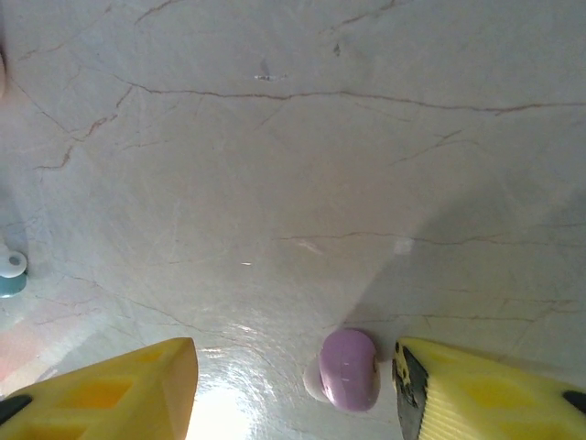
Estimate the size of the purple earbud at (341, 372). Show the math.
Real span ≈ 2.1 cm
Edges: (341, 328), (341, 410)
Apparent span = 410 − 328 = 82 px
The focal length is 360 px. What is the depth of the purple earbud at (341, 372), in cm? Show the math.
Distance = focal length × real span ÷ apparent span = 360 × 2.1 ÷ 82 = 9.2 cm
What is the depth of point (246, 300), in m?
0.110
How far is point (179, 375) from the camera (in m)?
0.080
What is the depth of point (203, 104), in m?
0.086
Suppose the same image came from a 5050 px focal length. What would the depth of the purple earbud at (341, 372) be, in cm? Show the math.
Distance = focal length × real span ÷ apparent span = 5050 × 2.1 ÷ 82 = 129.3 cm
